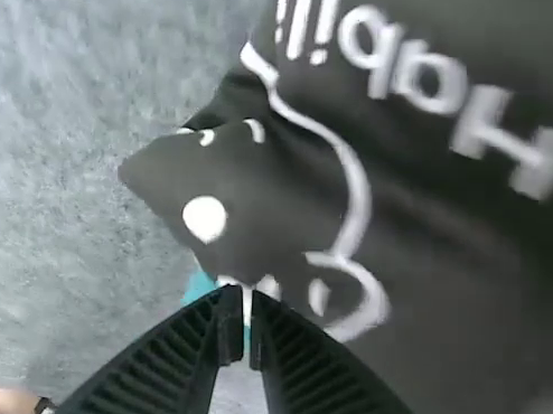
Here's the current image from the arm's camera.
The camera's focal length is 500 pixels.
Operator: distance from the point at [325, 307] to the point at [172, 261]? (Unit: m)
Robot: ~0.085 m
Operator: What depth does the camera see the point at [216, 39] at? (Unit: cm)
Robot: ~16.7 cm
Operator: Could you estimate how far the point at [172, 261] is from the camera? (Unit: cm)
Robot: ~20.3 cm
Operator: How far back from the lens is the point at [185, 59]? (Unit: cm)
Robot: ~17.0 cm
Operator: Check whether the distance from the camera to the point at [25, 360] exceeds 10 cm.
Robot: yes
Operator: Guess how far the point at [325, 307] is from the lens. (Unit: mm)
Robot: ~139 mm
